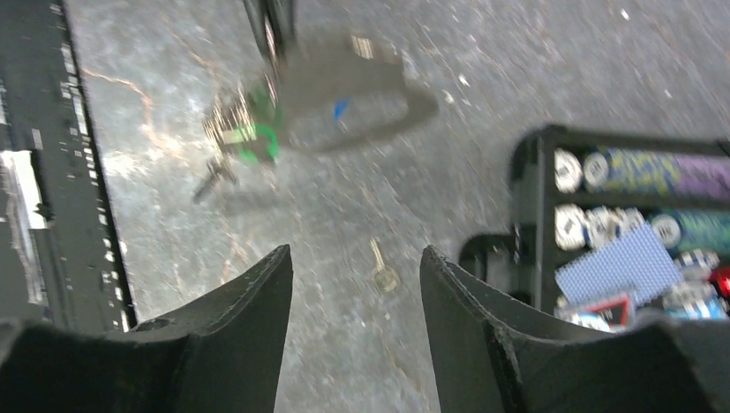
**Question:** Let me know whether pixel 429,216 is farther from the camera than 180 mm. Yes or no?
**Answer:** Yes

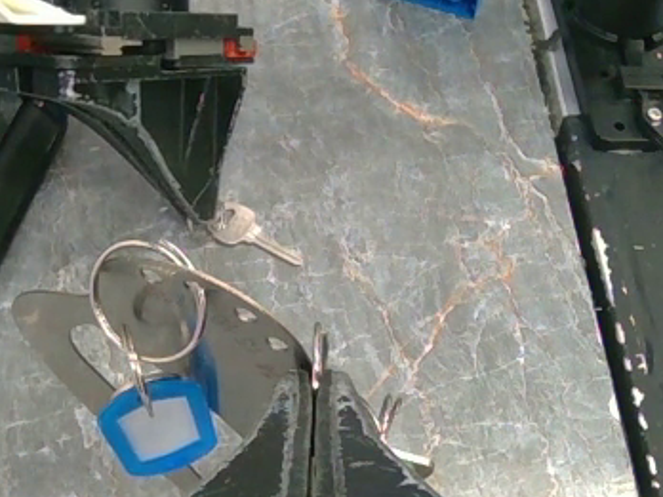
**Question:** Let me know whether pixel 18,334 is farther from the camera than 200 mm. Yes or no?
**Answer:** Yes

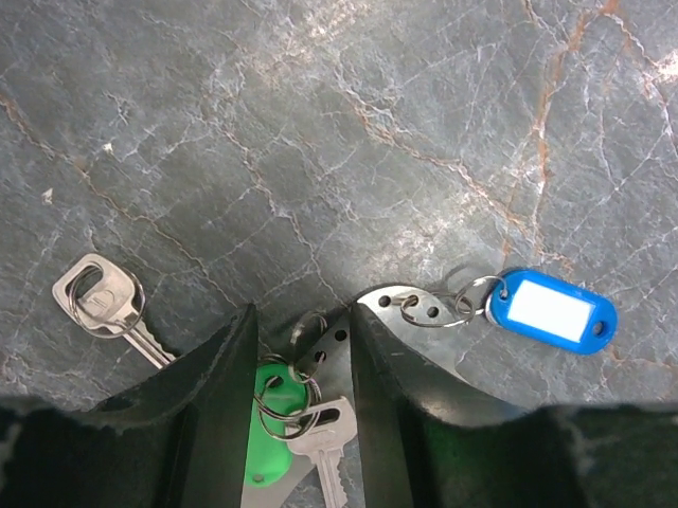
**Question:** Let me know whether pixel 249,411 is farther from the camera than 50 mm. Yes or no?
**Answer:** Yes

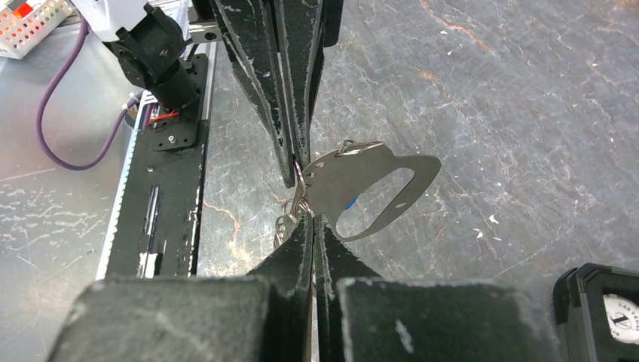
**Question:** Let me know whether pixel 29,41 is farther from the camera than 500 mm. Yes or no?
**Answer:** Yes

